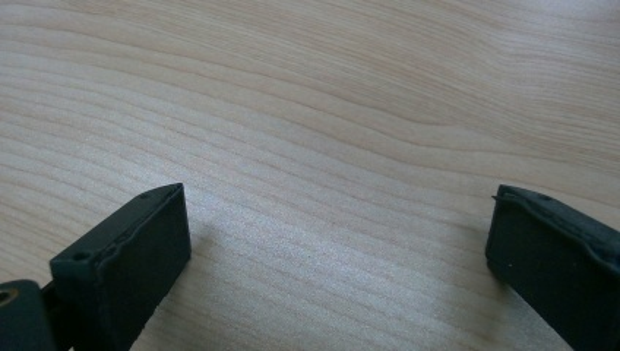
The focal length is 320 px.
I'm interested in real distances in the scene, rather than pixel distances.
line length the spot at (477, 307) to the spot at (125, 148) ... 13 cm
the spot at (100, 186) depth value ... 11 cm
shallower of the spot at (29, 38) and the spot at (243, 138) ... The spot at (243, 138)
the spot at (48, 163) depth from viewpoint ... 12 cm
farther of the spot at (125, 148) and the spot at (477, 307) ... The spot at (125, 148)
Euclidean the spot at (29, 38)–the spot at (48, 163) ... 7 cm
